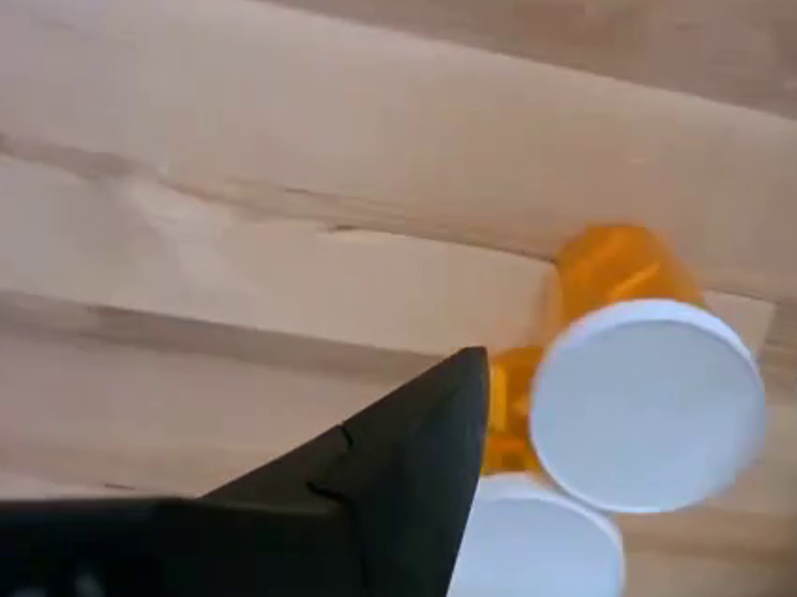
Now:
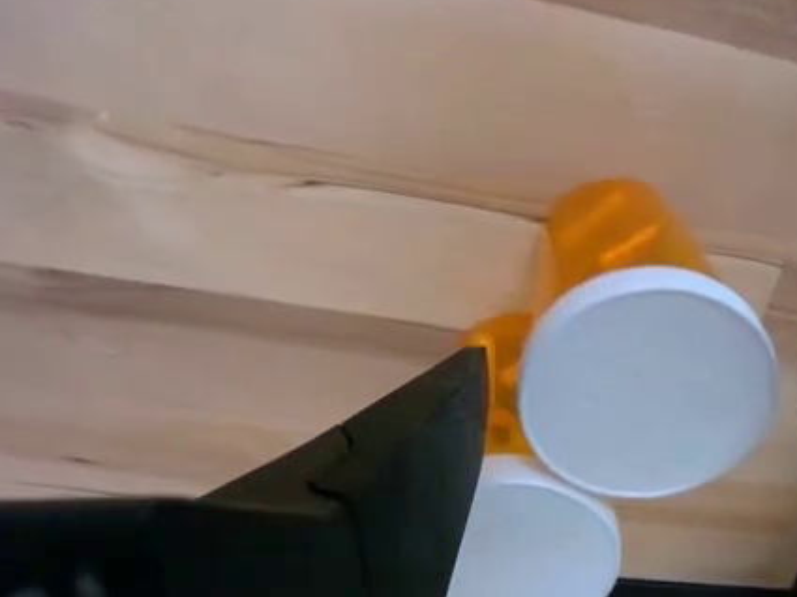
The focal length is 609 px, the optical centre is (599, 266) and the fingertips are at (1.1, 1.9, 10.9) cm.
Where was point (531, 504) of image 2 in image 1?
[537, 516]
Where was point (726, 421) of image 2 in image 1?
[718, 434]
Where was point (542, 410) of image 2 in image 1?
[551, 429]
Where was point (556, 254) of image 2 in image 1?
[564, 290]
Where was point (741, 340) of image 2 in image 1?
[732, 369]
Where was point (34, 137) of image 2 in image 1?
[100, 189]
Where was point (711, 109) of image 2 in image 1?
[706, 160]
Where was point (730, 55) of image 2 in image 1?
[723, 111]
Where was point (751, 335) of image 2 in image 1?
[740, 363]
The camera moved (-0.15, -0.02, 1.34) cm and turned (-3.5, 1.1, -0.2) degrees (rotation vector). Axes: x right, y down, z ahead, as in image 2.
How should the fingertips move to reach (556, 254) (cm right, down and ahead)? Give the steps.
In image 1: (564, 290)
Lens distortion: small
Corrected for the turn = (564, 290) rotated by (3.5, -1.1, 0.2) degrees = (552, 253)
Parallax in x = 552 − 556 = -4 px, too small to triangulate
Depth by eye ≈ 15.0 cm
Right of the camera = (x − centre x) × depth / focal length = (556 − 599) × 15.0 / 609 = -1.1 cm
Down from the camera = (y − centre y) × depth / focal length = (254 − 266) × 15.0 / 609 = -0.3 cm
From the fingertips = (right, down, depth) − fingertips = (-1.1, -0.3, 15.0) − (1.1, 1.9, 10.9) = (-2.2, -2.2, 4.1) cm
Is that point where the fingertips would close? no
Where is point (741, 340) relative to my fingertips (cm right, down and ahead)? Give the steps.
In image 1: (732, 369)
Lens distortion: small
Corrected for the turn = (732, 369) rotated by (3.5, -1.1, 0.2) degrees = (718, 331)
Parallax in x = 718 − 741 = -23 px
Pixels from centre = 718 − 599 = 119 px
Depth = (focal length × move right − pixels from centre × move ahead) / parallax = (609 × (-0.15) − 119 × 1.34) / (-23) = (-91.35 − 159.46) / (-23) = -250.81 / (-23) = 10.9 cm
Right of the camera = (x − centre x) × depth / focal length = (741 − 599) × 10.9 / 609 = 2.5 cm
Down from the camera = (y − centre y) × depth / focal length = (340 − 266) × 10.9 / 609 = 1.3 cm
From the fingertips = (right, down, depth) − fingertips = (2.5, 1.3, 10.9) − (1.1, 1.9, 10.9) = (1.4, -0.6, 0.0) cm
Is that point where the fingertips would close? yes
